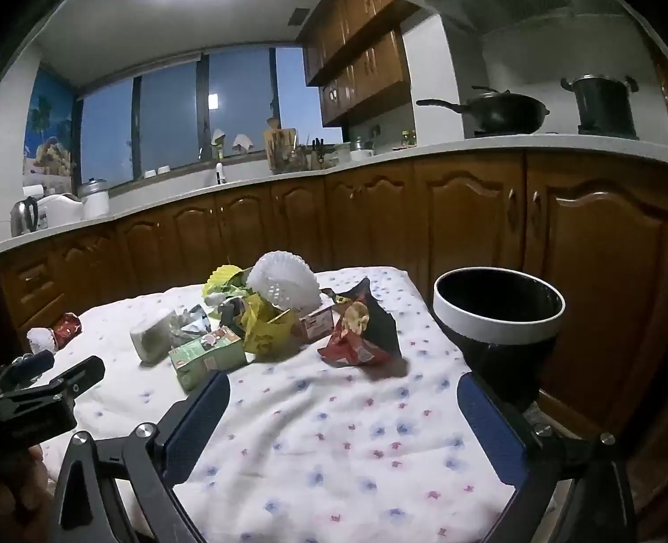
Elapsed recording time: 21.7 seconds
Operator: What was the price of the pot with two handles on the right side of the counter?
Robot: The price of the pot cannot be determined from the photo.
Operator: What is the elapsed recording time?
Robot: The elapsed recording time is 21.7 seconds.
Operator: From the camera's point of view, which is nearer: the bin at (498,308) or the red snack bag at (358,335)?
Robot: The red snack bag.
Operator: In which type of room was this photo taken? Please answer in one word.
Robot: Kitchen
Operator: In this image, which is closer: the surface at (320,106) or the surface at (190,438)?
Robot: The surface at (190,438).
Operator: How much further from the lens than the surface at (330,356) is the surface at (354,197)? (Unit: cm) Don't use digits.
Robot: One hundred twelve centimetres.
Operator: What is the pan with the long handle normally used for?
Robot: Cooking food
